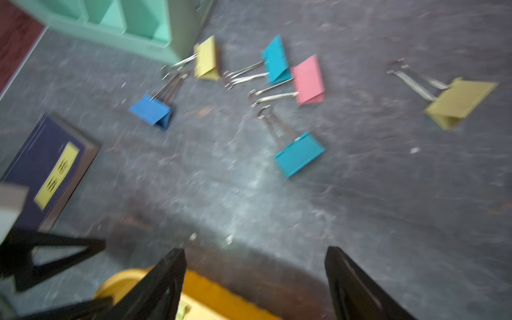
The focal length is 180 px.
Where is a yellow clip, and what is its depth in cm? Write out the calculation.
Position in the image: (207, 71)
Endpoints: (202, 42), (208, 79)
Apparent span = sqrt((208 - 202)^2 + (79 - 42)^2) = 37 px
Physical span ≈ 5.4 cm
Depth = focal length * physical span / apparent span = 180 * 5.4 / 37 = 26.3 cm
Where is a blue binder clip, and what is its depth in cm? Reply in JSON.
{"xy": [294, 157], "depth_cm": 21.3}
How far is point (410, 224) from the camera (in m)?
0.196
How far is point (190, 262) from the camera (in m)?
0.231
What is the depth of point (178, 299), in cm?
9.0
